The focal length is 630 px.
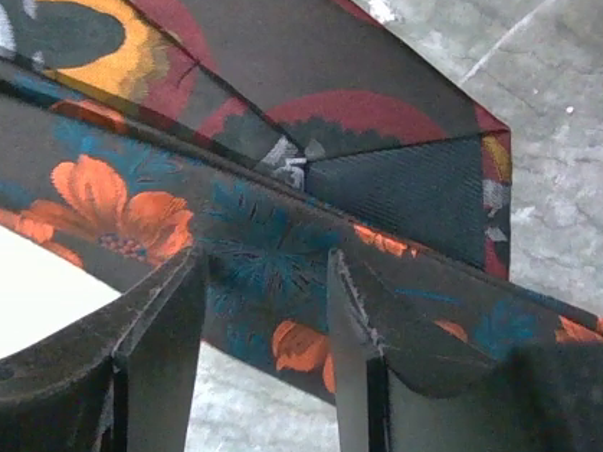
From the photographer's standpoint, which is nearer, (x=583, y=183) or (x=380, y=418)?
(x=380, y=418)

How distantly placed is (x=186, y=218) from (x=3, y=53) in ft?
0.20

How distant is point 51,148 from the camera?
0.16 metres

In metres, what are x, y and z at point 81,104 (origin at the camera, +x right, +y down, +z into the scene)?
(-0.055, -0.031, 0.154)

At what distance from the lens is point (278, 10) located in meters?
0.15

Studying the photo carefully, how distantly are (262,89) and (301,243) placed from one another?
40mm

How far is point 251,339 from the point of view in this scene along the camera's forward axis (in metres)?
0.17

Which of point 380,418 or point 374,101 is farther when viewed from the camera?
point 374,101

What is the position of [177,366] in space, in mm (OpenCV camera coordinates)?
(-22, 25, 113)

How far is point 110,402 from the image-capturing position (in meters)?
0.07

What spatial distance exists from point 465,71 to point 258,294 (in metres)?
0.08

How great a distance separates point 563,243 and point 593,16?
2.36 inches

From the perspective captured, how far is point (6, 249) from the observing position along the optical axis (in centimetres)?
17.4

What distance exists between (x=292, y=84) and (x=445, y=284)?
0.211 feet

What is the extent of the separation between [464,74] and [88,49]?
9.6 cm

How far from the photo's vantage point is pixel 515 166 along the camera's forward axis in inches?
6.53

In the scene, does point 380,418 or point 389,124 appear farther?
point 389,124

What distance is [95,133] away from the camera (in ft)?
0.51

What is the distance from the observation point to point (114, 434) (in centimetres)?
7.5

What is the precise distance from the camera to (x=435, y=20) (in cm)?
15.6

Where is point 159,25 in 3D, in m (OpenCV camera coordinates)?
(-0.036, -0.051, 0.154)
